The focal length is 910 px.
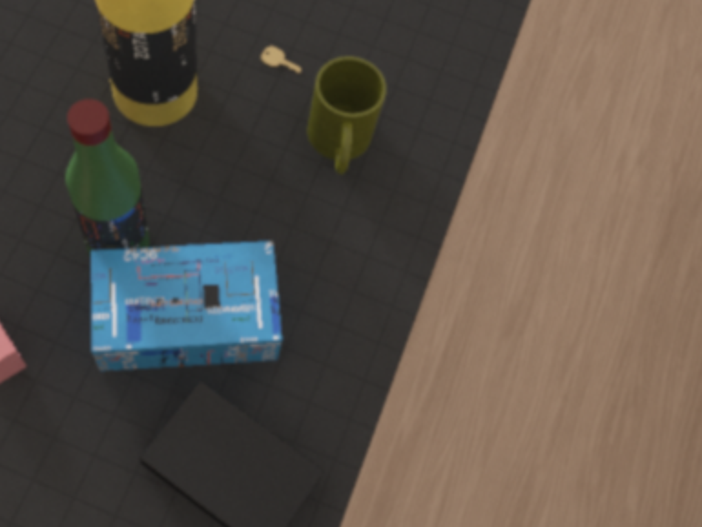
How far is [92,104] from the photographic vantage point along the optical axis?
657 millimetres

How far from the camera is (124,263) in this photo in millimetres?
792

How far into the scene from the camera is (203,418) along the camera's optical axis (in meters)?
0.778

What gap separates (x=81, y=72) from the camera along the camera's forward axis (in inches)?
36.65

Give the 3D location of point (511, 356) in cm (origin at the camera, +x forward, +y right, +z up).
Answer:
(173.3, 29.6, -17.3)

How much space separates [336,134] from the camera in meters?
0.886

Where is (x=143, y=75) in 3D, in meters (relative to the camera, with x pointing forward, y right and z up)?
(0.835, -0.195, 0.176)

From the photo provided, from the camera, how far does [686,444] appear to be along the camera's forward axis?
171.5 cm

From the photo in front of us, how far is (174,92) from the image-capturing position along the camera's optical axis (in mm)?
875

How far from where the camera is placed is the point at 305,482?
0.770 m

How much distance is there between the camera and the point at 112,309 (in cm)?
77.4
